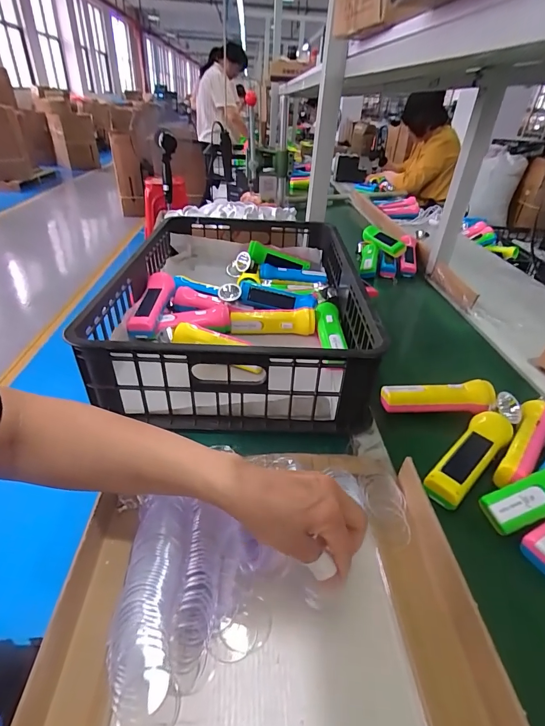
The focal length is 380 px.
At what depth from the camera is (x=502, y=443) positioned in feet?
1.616

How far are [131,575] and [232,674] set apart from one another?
0.383 feet

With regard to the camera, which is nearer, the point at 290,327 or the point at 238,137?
the point at 290,327

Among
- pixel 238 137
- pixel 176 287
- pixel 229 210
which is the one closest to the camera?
pixel 176 287

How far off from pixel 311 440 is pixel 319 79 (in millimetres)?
1005

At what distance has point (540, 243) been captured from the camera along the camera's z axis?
1.884 meters

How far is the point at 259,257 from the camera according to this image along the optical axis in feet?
3.005

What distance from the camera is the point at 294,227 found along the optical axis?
887 mm

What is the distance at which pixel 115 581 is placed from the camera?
34.7 cm

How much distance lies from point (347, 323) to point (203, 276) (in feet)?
1.351

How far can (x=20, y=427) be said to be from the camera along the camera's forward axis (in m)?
0.308

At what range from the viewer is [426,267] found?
103.5 cm

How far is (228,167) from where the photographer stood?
5.510ft

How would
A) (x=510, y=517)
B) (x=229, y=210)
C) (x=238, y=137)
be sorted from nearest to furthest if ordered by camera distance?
1. (x=510, y=517)
2. (x=229, y=210)
3. (x=238, y=137)

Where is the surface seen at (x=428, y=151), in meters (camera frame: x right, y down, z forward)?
(0.777, -1.053, 1.887)

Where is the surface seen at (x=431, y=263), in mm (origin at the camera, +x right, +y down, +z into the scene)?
(427, -267, 1021)

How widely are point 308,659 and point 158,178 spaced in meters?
2.466

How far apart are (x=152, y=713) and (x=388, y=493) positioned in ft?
0.939

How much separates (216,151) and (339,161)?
76.8 cm

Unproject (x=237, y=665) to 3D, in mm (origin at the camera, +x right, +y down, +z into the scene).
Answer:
(-29, 246, 308)

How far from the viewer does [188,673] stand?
301 mm

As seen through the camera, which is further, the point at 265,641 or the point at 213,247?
the point at 213,247

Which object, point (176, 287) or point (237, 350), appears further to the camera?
point (176, 287)
